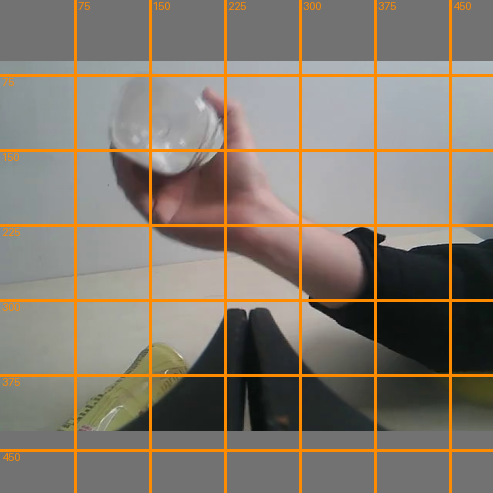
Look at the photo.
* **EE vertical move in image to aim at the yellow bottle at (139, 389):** down
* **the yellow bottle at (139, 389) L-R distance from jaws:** 4 inches left
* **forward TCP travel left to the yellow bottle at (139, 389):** 7 inches
